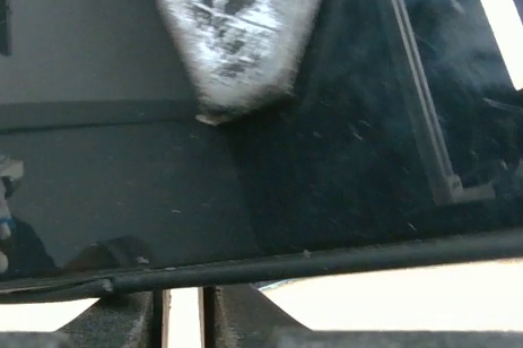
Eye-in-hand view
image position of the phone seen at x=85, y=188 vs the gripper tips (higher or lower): higher
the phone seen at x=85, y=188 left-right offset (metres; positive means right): -0.019
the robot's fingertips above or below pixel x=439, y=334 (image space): above
